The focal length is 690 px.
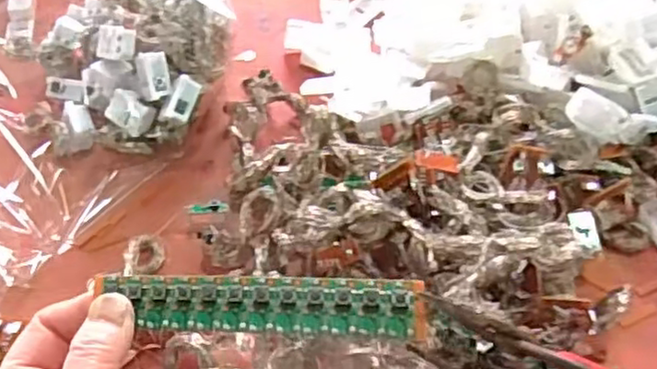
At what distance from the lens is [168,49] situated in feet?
1.32

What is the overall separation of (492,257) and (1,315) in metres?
0.23

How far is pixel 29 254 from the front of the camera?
0.35 metres

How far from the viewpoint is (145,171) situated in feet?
1.31

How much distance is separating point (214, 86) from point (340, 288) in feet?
0.66

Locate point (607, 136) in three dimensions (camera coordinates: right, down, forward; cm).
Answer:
(14.7, -2.6, 40.9)

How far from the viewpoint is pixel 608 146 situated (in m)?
0.41

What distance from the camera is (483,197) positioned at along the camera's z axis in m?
0.37

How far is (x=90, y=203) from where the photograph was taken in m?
0.38

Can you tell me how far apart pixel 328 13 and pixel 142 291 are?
11.50 inches

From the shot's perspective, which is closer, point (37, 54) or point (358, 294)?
point (358, 294)

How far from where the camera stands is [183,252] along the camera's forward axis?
365 mm

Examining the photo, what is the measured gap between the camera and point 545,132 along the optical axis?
38.7cm

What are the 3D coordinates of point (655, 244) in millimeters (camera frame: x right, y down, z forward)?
(166, 32, 399)

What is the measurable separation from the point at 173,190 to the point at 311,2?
0.624 ft

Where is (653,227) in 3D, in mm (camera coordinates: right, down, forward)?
(166, 23, 401)

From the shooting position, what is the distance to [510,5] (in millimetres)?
447

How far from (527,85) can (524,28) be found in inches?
1.67
